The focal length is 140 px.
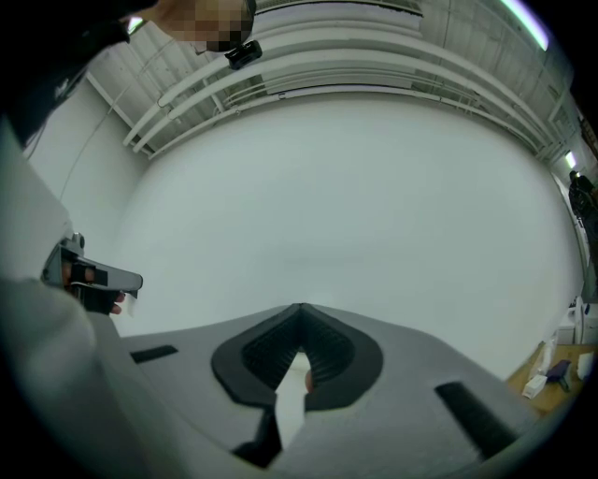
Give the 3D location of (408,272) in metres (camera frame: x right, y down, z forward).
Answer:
(0.328, 0.107, 0.356)

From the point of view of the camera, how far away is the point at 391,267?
37.5cm

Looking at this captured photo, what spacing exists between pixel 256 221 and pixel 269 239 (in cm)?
10.3

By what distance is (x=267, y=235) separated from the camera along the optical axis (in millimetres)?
497

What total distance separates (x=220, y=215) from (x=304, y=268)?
0.444 meters

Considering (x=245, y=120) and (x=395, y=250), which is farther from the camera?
(x=245, y=120)

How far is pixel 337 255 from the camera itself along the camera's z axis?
0.422 meters

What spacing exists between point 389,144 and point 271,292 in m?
0.835

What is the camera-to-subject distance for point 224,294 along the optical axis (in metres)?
0.445

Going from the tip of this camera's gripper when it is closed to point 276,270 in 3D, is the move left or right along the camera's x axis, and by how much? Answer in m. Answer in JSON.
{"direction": "left", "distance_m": 0.069}

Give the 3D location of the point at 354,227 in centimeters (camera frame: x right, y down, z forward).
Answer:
(17.9, -3.1, 44.3)

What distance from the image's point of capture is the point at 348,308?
0.359 meters

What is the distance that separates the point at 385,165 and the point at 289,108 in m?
0.904

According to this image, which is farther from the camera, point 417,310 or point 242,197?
point 242,197

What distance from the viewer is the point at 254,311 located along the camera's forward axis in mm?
406

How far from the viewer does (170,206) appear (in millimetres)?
739

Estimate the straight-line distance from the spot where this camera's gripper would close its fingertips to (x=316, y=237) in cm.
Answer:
36.1

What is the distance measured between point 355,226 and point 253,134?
2.980ft

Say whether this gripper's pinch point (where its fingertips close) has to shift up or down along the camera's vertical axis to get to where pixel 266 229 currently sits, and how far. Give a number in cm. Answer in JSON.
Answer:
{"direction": "up", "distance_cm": 8.0}

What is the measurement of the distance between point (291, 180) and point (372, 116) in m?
0.723

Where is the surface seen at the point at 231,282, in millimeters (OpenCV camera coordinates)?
(-242, 159, 458)

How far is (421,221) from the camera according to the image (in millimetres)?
400

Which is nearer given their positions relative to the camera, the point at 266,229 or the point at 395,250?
the point at 395,250

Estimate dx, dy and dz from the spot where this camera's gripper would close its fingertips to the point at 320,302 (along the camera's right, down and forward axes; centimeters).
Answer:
(6.5, 13.5, 27.5)

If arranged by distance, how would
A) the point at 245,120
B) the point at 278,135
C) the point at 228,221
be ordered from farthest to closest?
the point at 245,120 > the point at 278,135 > the point at 228,221

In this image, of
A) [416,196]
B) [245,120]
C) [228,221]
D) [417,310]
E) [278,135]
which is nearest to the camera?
[417,310]

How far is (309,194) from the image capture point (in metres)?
0.526
